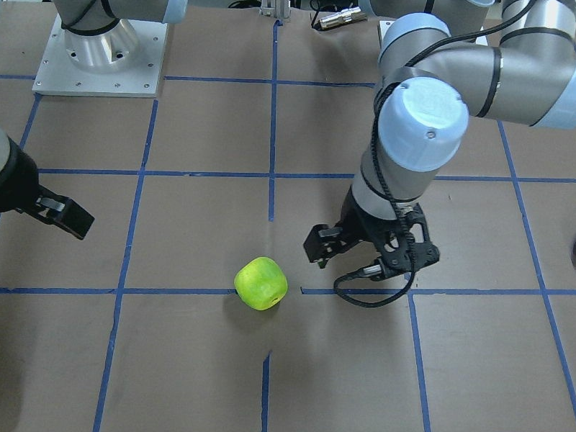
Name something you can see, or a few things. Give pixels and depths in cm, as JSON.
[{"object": "silver metal cylinder", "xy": [345, 15], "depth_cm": 118.6}]
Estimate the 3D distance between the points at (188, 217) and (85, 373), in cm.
30.5
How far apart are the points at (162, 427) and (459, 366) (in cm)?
46.6
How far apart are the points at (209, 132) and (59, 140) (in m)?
0.293
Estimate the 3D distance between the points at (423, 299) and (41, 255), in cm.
66.3
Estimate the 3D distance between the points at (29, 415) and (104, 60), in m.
0.690
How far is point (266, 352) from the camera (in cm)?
80.2
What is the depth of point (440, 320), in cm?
84.1
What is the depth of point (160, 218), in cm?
91.1
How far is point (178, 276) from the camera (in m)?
0.861
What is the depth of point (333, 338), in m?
0.818
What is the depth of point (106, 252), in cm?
87.4
